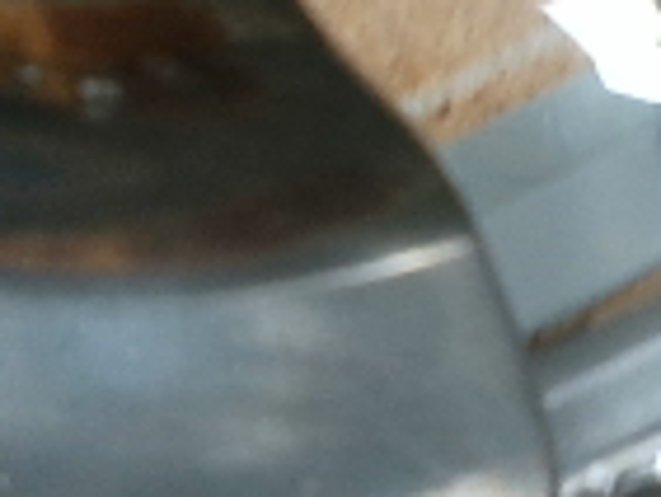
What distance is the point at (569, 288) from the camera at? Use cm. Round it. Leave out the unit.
16
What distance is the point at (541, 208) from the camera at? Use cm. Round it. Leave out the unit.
16
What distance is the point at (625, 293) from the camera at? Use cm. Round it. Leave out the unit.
16
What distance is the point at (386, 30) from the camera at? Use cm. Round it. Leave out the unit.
22
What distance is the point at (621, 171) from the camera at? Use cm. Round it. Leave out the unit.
16
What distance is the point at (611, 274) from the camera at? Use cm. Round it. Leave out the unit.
16
